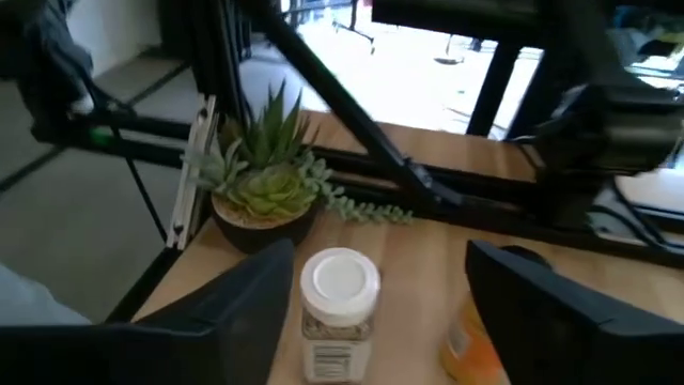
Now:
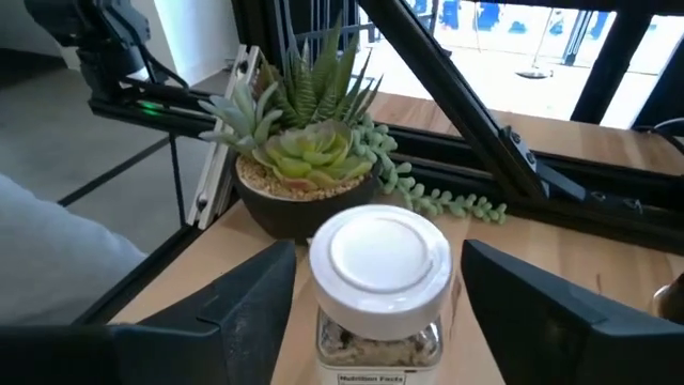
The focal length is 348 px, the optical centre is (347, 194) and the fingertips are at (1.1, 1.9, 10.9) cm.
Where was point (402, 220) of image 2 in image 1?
[351, 258]
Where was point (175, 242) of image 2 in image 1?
[161, 260]
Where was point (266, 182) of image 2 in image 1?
[240, 215]
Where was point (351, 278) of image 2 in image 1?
[324, 295]
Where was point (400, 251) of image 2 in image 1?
[347, 276]
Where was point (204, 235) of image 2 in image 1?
[184, 254]
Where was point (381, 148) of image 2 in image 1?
[321, 179]
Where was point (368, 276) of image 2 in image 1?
[333, 293]
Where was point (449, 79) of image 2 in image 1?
[367, 131]
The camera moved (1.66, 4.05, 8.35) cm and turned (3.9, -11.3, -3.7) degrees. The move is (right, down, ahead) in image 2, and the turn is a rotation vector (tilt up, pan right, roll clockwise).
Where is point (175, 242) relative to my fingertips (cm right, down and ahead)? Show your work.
Match in image 1: (161, 260)
Lens distortion: small
Corrected for the turn = (161, 260) rotated by (-3.9, 11.3, 3.7) degrees = (236, 269)
Disparity in x = 236 - 175 = 61 px
Pixels from centre = 236 - 347 = -111 px
Depth = (focal length * move right - pixels from centre * move ahead) / disparity = (348 * 1.66 - (-111) * 8.35) / 61 = (577.68 - (-926.85)) / 61 = 1504.53 / 61 = 24.7 cm
Right of the camera = (x - centre x) * depth / focal length = (175 - 347) * 24.7 / 348 = -12.2 cm
Down from the camera = (y - centre y) * depth / focal length = (242 - 194) * 24.7 / 348 = 3.4 cm
From the fingertips = (right, down, depth) - fingertips = (-12.2, 3.4, 24.7) - (1.1, 1.9, 10.9) = (-13.3, 1.5, 13.8) cm
Between the fingers? no
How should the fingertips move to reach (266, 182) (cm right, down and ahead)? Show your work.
Match in image 1: (240, 215)
Lens distortion: small
Corrected for the turn = (240, 215) rotated by (-3.9, 11.3, 3.7) degrees = (309, 233)
Disparity in y = 233 - 182 = 51 px
Pixels from centre = 233 - 194 = 39 px
Depth = (focal length * move down - pixels from centre * move ahead) / disparity = (348 * 4.05 - 39 * 8.35) / 51 = (1409.4 - 325.65) / 51 = 1083.75 / 51 = 21.2 cm
Right of the camera = (x - centre x) * depth / focal length = (266 - 347) * 21.2 / 348 = -4.9 cm
Down from the camera = (y - centre y) * depth / focal length = (182 - 194) * 21.2 / 348 = -0.7 cm
From the fingertips = (right, down, depth) - fingertips = (-4.9, -0.7, 21.2) - (1.1, 1.9, 10.9) = (-6.0, -2.6, 10.3) cm
Between the fingers? no
